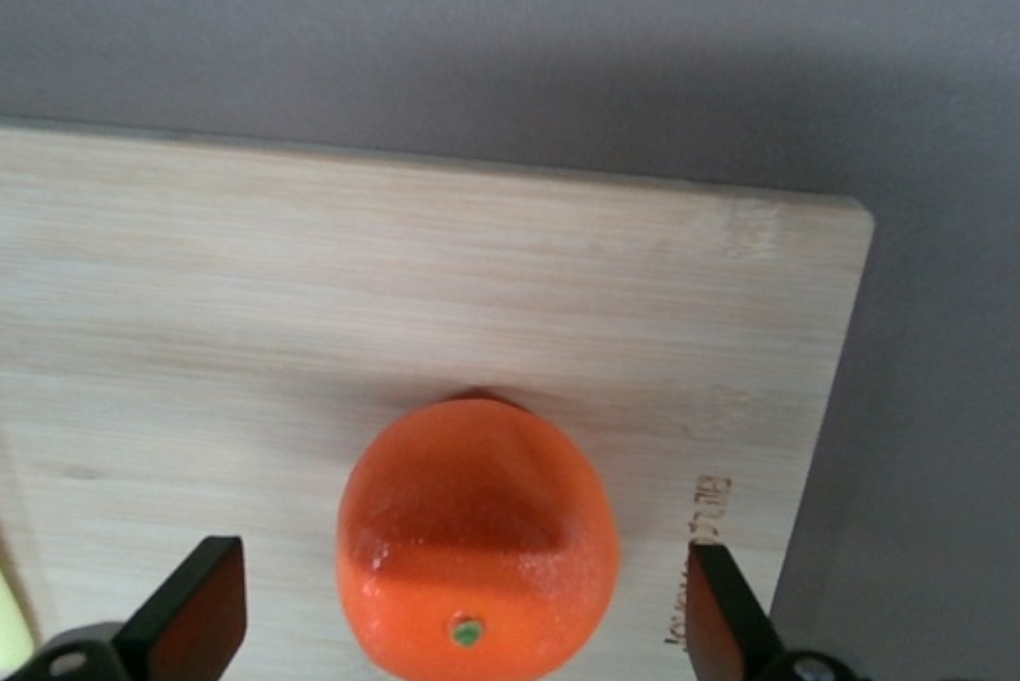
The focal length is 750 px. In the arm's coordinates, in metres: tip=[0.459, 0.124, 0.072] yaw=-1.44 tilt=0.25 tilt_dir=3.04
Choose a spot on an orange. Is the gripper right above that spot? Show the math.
Orange: pixel (476, 528)
Spot straight below the gripper: (471, 555)
Gap right in the picture ≈ 0.001 m
Gap up in the picture ≈ 0.005 m
Picture right, in the arm's axes = (cos(yaw), sin(yaw)) = (cos(-1.44), sin(-1.44)) = (0.130, -0.991)
Picture up, in the arm's axes = (-sin(yaw), cos(yaw)) = (0.991, 0.130)
Move = gap right · picture right + gap up · picture up = 0.001 · (0.130, -0.991) + 0.005 · (0.991, 0.130) = (0.005, 0.000) m
Target = tip + move = (0.459, 0.124) + (0.005, 0.000) = (0.464, 0.124) m
Length of the move = √(0.005² + 0.000²) = 0.005 m
Lined up (within 0.02 m)? 0.005 < 0.02, so yes
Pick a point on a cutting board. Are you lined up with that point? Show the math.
Cutting board: pixel (187, 324)
Spot straight below the gripper: (471, 555)
Gap right in the picture ≈ -0.087 m
Gap up in the picture ≈ 0.037 m
Picture right, in the arm's axes = (cos(yaw), sin(yaw)) = (cos(-1.44), sin(-1.44)) = (0.130, -0.991)
Picture up, in the arm's axes = (-sin(yaw), cos(yaw)) = (0.991, 0.130)
Move = gap right · picture right + gap up · picture up = -0.087 · (0.130, -0.991) + 0.037 · (0.991, 0.130) = (0.025, 0.091) m
Target = tip + move = (0.459, 0.124) + (0.025, 0.091) = (0.484, 0.215) m
Length of the move = √(0.025² + 0.091²) = 0.094 m
Lined up (within 0.02 m)? 0.094 ≥ 0.02, so no
